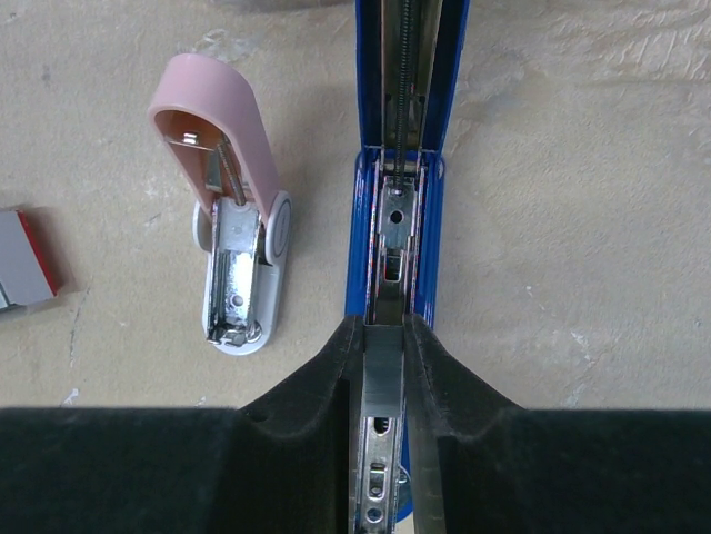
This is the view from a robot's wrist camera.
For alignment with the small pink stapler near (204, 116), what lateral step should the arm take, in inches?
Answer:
Left 1.6 in
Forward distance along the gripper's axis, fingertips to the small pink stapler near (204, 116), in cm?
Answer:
1.3 cm
